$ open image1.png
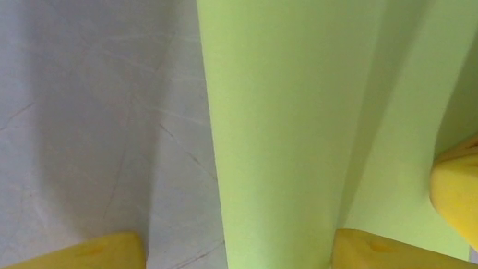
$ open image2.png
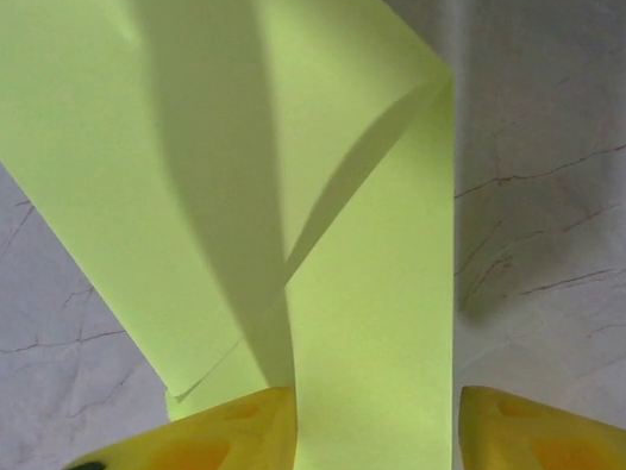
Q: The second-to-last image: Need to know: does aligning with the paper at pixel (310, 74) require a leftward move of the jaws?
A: No
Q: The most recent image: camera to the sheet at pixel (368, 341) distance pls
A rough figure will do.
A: 4 inches
